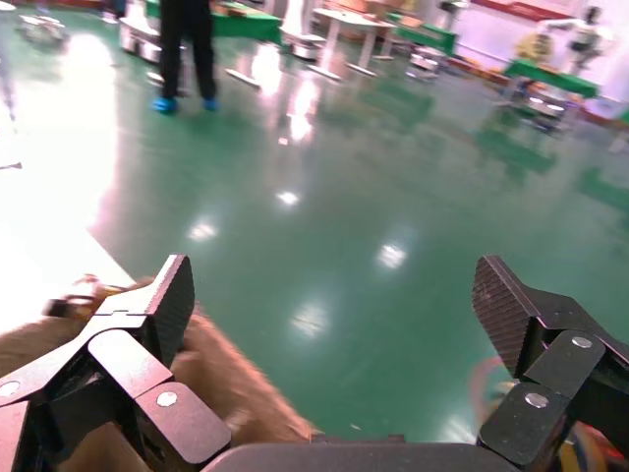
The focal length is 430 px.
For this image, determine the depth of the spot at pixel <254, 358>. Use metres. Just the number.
1.54
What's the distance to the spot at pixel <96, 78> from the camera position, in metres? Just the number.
3.34
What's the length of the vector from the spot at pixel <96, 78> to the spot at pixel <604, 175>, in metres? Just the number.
4.30
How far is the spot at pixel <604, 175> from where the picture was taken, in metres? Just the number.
3.73
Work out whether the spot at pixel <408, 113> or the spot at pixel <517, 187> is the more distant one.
spot at pixel <408, 113>
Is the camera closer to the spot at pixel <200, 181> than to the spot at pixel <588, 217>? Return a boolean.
true
